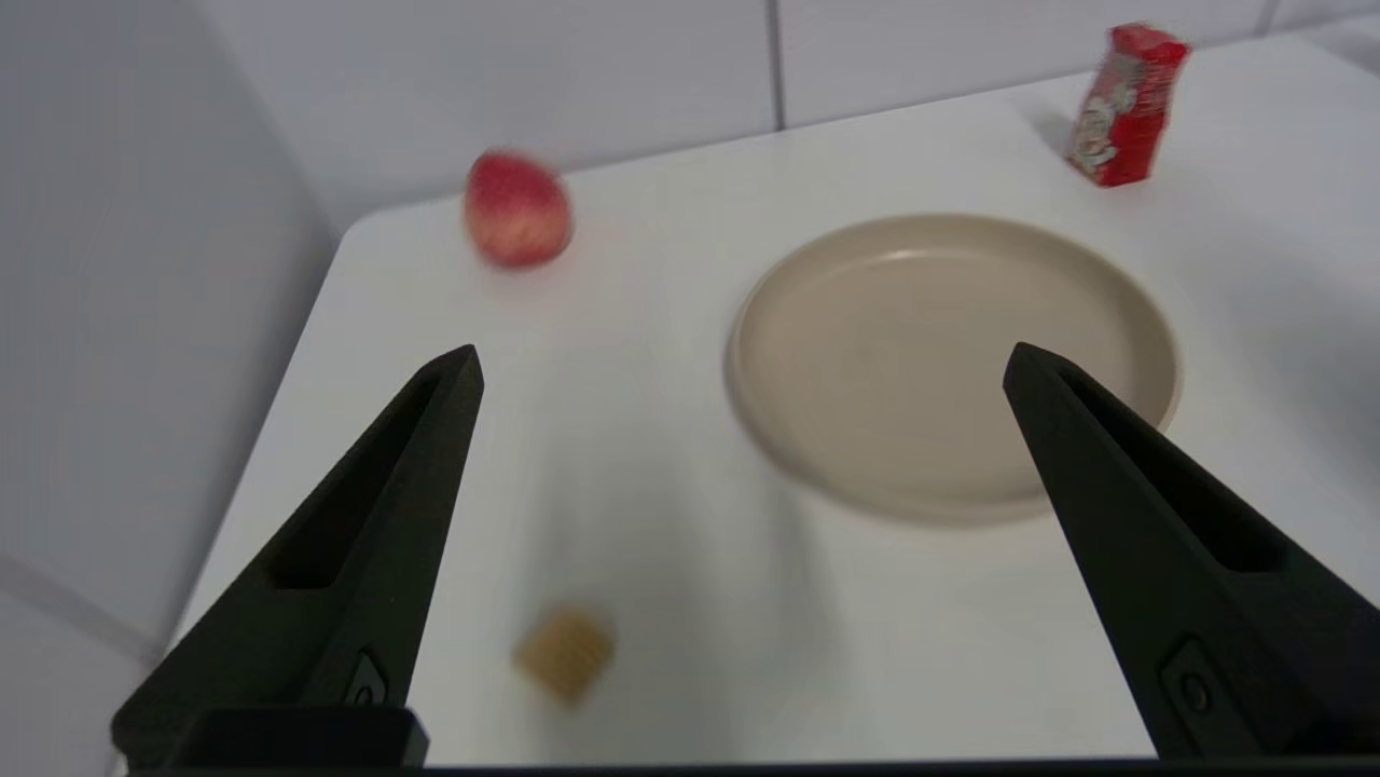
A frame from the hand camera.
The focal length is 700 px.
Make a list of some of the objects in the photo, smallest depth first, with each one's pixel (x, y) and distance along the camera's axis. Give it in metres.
- small wooden block: [568, 651], 0.283 m
- beige plate: [870, 360], 0.380 m
- red snack package: [1120, 123], 0.435 m
- red apple: [518, 212], 0.458 m

